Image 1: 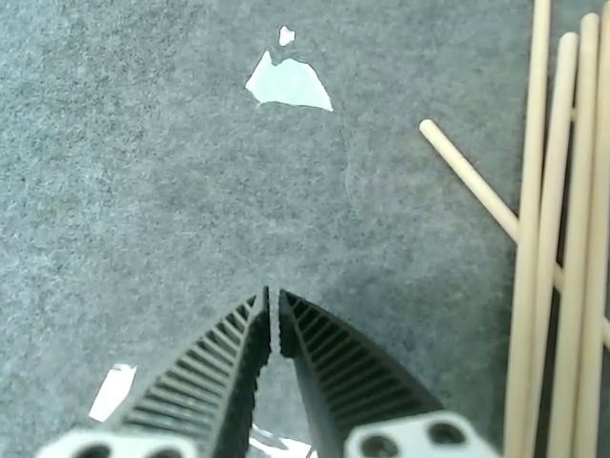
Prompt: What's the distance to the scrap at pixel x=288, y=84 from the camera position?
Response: Roughly 7.2 inches from the viewpoint.

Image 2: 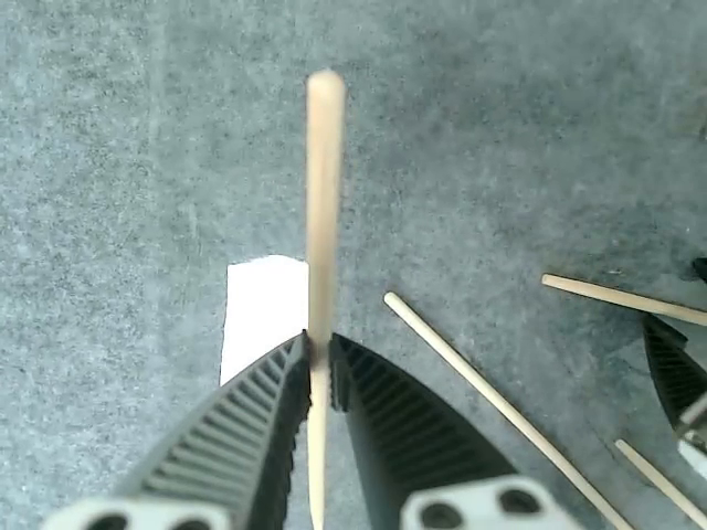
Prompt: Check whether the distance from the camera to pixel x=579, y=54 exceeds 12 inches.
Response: No

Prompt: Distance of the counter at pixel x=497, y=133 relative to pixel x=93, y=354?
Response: ~8.1 inches

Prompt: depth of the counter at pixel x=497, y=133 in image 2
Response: I'd estimate 8.0 inches.

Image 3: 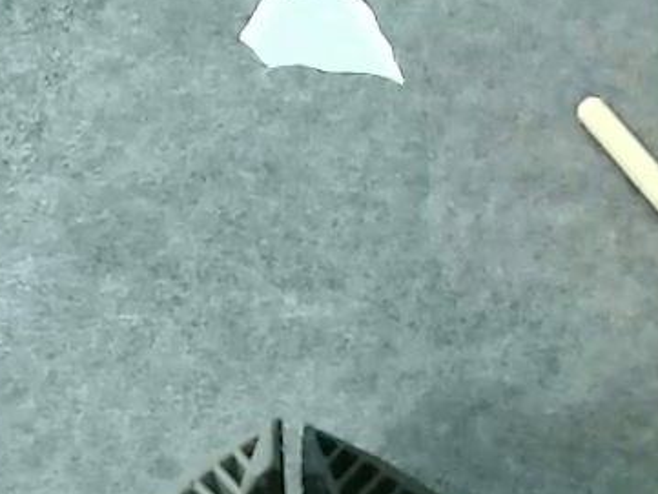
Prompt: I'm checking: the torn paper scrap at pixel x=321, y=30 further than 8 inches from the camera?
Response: No

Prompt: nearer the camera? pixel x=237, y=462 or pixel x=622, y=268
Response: Pretty sure it's pixel x=237, y=462.

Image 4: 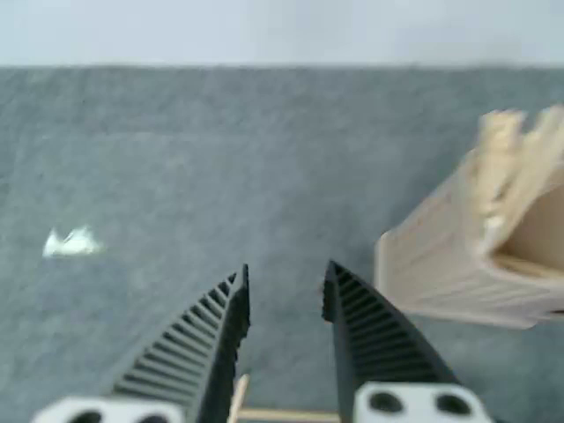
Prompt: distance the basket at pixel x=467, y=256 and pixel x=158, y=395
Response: Straight line: 7.0 inches.

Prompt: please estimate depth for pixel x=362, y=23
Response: Approximately 15.2 inches.

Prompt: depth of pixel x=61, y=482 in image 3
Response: I'd say 6.0 inches.

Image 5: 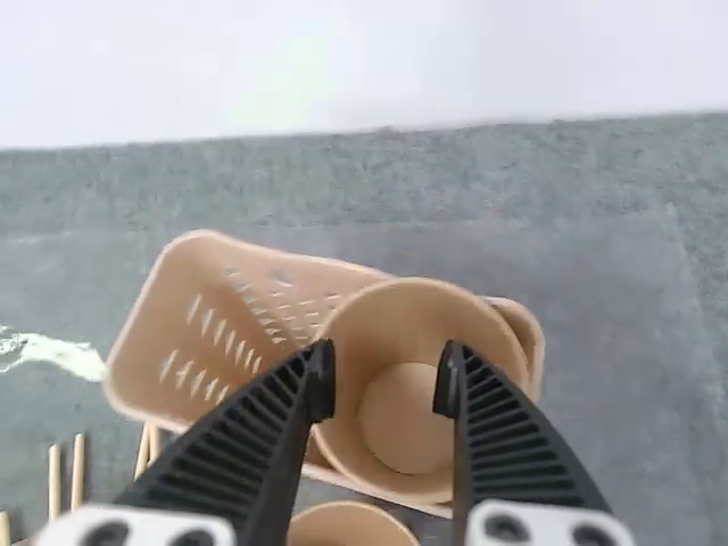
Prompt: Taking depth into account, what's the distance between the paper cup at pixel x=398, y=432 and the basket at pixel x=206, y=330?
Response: Roughly 4.3 inches.

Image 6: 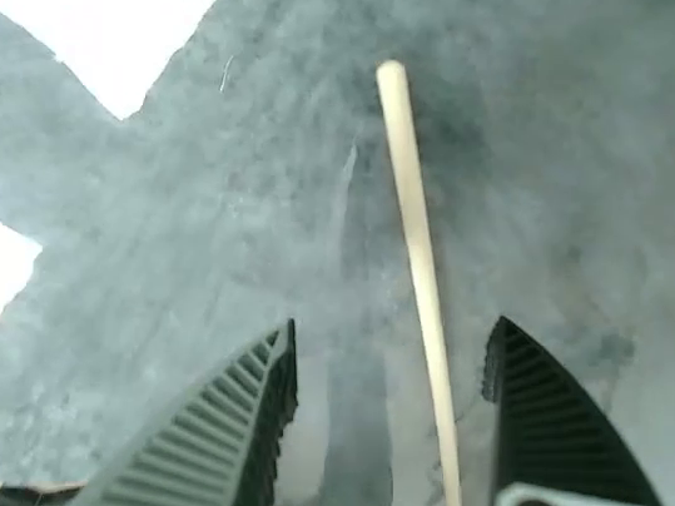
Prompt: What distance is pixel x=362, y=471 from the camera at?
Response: Close to 7.7 inches.

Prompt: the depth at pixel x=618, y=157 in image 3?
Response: Depth: 5.7 inches.

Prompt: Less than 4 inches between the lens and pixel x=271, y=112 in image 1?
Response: No

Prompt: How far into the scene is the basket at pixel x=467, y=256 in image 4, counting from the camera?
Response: I'd estimate 8.1 inches.

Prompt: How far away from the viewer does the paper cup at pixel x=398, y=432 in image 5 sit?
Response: Looks like 7.5 inches.

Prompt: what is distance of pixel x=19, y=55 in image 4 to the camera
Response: It's about 14.9 inches away.

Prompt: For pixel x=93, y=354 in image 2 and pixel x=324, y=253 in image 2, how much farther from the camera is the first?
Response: By about 4.4 inches.

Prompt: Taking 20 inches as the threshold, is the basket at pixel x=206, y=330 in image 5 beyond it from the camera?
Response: No

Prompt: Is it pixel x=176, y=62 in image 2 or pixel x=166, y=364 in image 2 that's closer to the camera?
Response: Pixel x=176, y=62 in image 2 is closest.

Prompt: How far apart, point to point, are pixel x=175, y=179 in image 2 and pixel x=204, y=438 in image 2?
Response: It comes to 5.7 inches.

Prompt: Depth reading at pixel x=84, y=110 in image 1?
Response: Roughly 8.1 inches.

